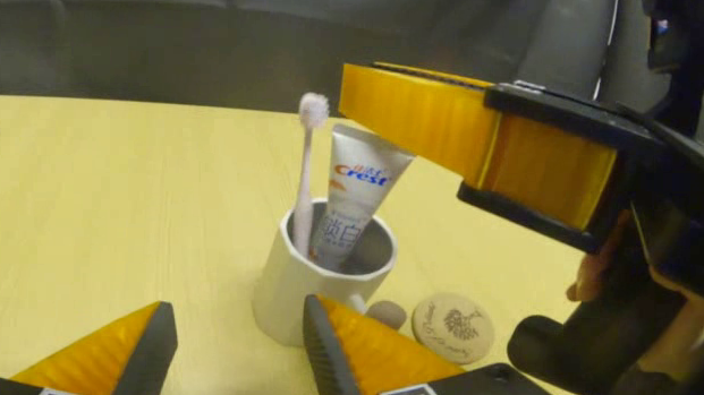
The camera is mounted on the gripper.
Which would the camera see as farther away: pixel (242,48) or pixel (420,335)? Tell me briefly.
Comparing pixel (420,335) and pixel (242,48), the more distant object is pixel (242,48).
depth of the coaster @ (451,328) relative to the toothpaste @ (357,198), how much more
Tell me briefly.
From the viewpoint, the coaster @ (451,328) is farther than the toothpaste @ (357,198) by approximately 13.6 centimeters.
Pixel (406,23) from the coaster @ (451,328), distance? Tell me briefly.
The Euclidean distance from pixel (406,23) to the coaster @ (451,328) measures 62.9 centimeters.
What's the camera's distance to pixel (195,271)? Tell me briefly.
The z-distance from the camera to pixel (195,271) is 31.7 centimeters.
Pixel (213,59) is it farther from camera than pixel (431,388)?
yes
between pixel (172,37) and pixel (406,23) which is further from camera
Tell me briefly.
Out of pixel (172,37) and pixel (406,23), the one further from the camera is pixel (406,23).
